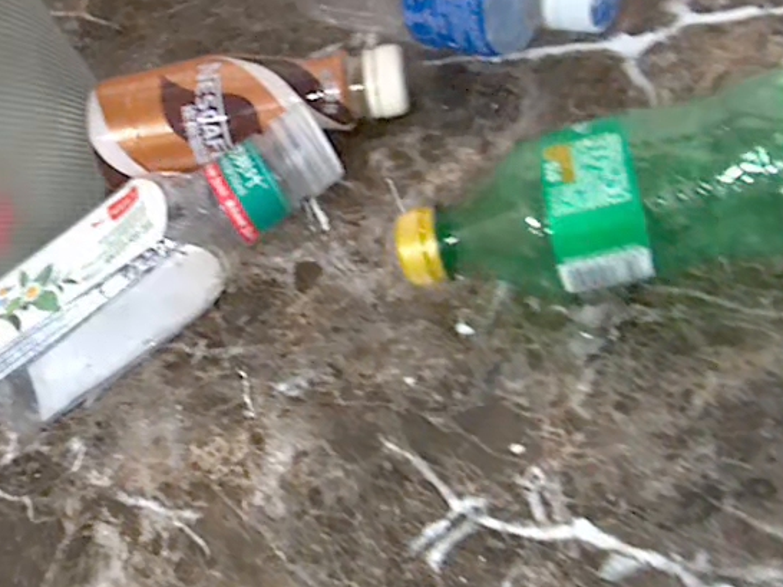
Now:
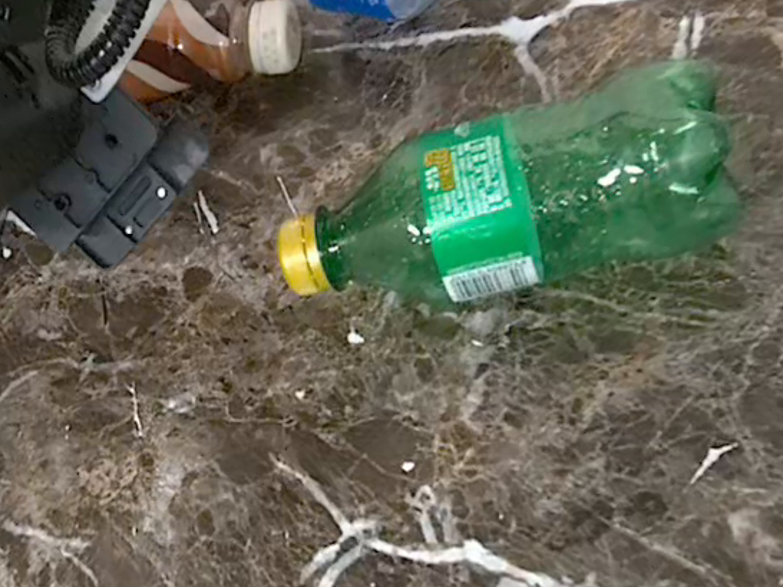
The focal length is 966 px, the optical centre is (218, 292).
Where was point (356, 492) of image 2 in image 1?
[465, 472]
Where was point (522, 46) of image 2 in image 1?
[632, 61]
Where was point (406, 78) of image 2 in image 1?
[515, 88]
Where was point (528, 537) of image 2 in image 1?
[638, 516]
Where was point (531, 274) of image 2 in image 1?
[645, 266]
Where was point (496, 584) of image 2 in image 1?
[606, 560]
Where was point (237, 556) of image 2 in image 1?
[347, 528]
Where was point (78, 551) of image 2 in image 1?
[189, 522]
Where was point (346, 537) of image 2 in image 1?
[455, 513]
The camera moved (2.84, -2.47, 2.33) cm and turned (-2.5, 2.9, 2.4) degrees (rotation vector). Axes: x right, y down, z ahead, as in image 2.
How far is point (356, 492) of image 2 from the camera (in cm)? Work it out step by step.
Match in image 1: (465, 472)
Lens distortion: small, but non-square pixels can throw off triangulation
Estimated depth ~ 36.6 cm
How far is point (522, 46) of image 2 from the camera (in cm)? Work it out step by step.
Match in image 1: (632, 61)
Lens distortion: small, but non-square pixels can throw off triangulation
Estimated depth ~ 41.9 cm
